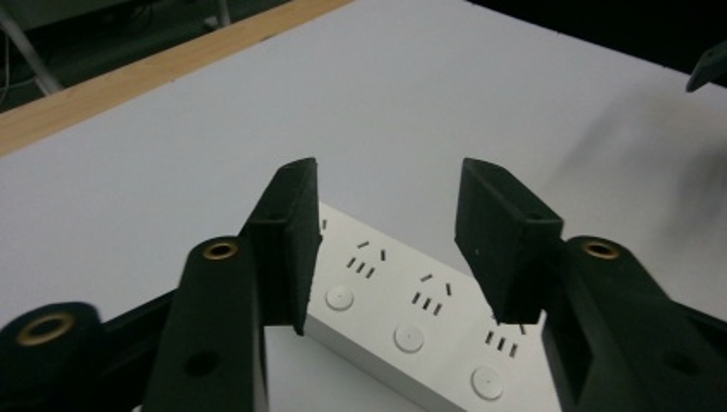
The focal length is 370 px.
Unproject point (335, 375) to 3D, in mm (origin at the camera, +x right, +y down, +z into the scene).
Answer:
(-16, 94, 207)

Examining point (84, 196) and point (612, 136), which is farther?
point (612, 136)

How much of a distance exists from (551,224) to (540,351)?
139 millimetres

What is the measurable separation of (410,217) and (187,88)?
10.63 inches

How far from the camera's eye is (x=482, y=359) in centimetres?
18.5

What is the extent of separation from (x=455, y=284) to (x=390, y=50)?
0.324 m

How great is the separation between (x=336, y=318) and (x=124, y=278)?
0.487 ft

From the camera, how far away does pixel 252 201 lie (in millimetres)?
285

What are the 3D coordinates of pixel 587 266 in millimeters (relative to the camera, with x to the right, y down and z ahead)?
(43, 12, 71)

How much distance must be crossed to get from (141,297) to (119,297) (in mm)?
14

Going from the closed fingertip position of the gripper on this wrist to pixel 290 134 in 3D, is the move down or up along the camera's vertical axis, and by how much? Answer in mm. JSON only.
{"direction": "up", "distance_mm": 60}

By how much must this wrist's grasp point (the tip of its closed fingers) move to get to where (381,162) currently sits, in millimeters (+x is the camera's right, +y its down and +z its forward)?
(10, -33, 209)

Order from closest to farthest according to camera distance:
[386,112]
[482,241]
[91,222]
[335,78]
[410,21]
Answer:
[482,241], [91,222], [386,112], [335,78], [410,21]

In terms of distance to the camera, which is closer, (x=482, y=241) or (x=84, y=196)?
(x=482, y=241)

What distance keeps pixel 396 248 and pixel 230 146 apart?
185mm

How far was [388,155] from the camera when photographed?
32.2cm

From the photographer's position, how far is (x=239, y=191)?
292 millimetres

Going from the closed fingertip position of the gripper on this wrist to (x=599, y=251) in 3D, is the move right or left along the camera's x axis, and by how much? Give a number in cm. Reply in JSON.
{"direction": "right", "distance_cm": 4.5}

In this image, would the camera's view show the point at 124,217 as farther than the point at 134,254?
Yes

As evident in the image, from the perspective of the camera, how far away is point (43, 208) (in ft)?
0.907

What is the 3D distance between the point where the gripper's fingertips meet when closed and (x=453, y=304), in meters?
0.120

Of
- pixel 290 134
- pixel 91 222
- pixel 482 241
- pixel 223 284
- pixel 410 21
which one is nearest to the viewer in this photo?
pixel 223 284

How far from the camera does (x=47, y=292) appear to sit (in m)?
0.233

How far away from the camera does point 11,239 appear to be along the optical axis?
0.258 meters

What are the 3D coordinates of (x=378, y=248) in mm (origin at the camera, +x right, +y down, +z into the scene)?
(9, 25, 226)

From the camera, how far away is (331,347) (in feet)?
0.696

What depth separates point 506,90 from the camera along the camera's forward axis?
392mm
